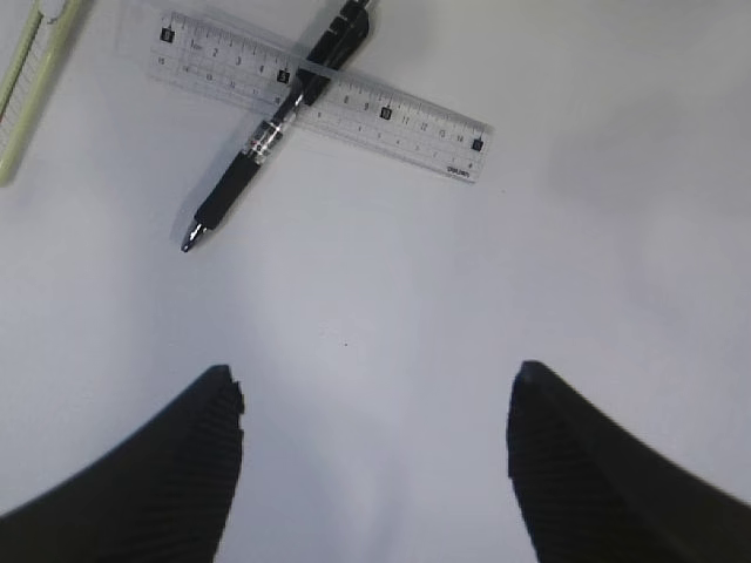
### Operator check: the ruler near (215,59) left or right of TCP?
Left

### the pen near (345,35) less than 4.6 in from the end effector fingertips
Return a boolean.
False

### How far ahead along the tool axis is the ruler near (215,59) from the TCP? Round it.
16 cm

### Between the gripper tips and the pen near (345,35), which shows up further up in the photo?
The pen near (345,35)

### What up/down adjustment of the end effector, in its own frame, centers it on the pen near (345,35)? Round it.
Up 6 cm

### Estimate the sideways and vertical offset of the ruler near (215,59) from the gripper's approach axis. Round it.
Left 6 cm, then up 5 cm

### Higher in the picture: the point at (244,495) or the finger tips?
The finger tips

